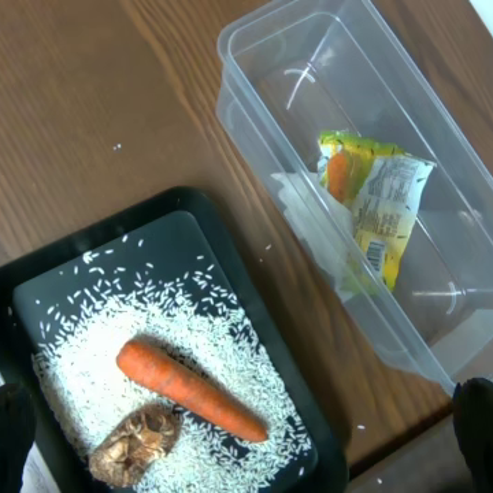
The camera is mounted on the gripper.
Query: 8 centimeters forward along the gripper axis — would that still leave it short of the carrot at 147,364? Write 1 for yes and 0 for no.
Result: 1
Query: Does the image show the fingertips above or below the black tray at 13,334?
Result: Below
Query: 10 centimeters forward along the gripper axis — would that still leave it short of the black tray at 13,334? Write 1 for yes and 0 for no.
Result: 1
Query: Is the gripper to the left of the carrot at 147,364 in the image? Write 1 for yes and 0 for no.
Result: 0
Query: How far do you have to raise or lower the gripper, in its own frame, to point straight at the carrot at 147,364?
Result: Down by 15.3 centimeters
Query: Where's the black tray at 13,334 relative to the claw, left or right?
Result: Left
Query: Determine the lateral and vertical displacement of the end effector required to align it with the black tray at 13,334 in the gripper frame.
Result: Left by 17.7 centimeters, down by 13.6 centimeters
